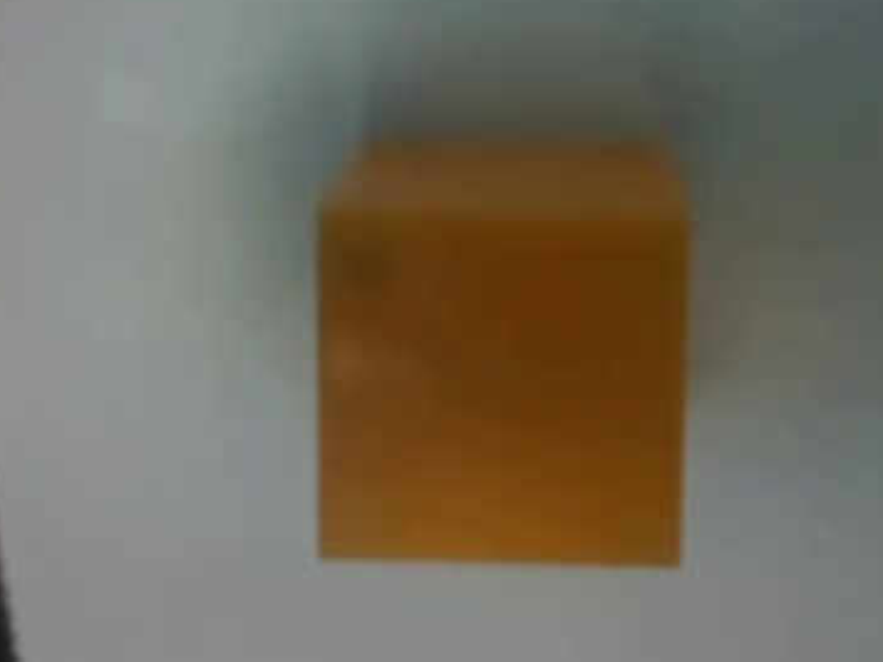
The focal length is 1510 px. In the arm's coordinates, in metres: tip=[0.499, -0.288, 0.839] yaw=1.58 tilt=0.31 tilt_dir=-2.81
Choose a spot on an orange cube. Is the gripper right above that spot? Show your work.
Orange cube: at (504, 350)
Going straight down, the gripper lands at: (533, 387)
Gap right in the picture ≈ -0.004 m
Gap up in the picture ≈ 0.004 m
Picture right, in the arm's axes = (cos(yaw), sin(yaw)) = (cos(1.58), sin(1.58)) = (-0.009, 1.000)
Picture up, in the arm's axes = (-sin(yaw), cos(yaw)) = (-1.000, -0.009)
Move = gap right × picture right + gap up × picture up = -0.004 × (-0.009, 1.000) + 0.004 × (-1.000, -0.009) = (-0.004, -0.004) m
New position = tip + move = (0.499, -0.288) + (-0.004, -0.004) = (0.495, -0.292) m
Length of the move = √((-0.004)² + (-0.004)²) = 0.006 m
Lined up (within 0.02 m)? 0.006 < 0.02, so yes
